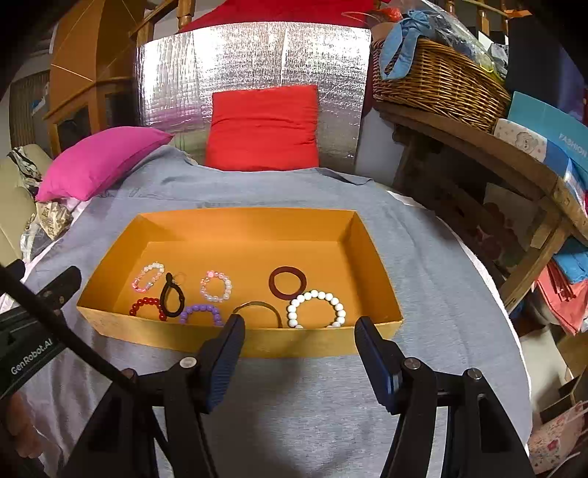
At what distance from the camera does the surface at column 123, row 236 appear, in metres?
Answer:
approximately 0.272 m
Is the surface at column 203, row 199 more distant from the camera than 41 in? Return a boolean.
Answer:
false
